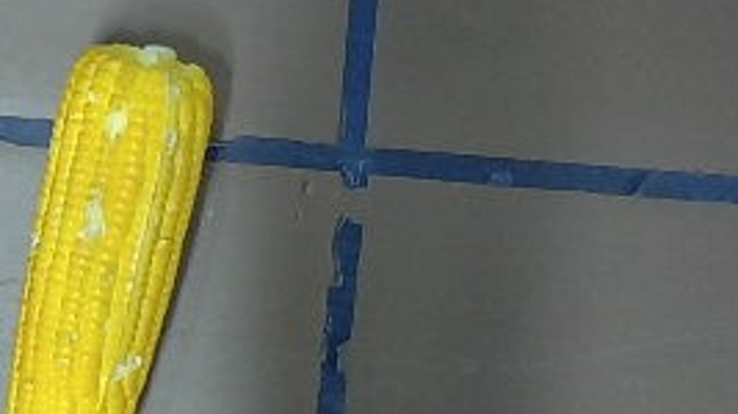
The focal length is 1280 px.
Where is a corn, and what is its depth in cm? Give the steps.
Position in the image: (134, 120)
Endpoints: (23, 293), (161, 320)
Apparent span = sqrt((161 - 23)**2 + (320 - 293)**2) = 141 px
Real span ~ 4.7 cm
Depth = focal length * real span / apparent span = 1280 * 4.7 / 141 = 42.7 cm
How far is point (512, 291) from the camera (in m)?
0.463
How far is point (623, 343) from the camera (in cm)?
46.4
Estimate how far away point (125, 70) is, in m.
0.414
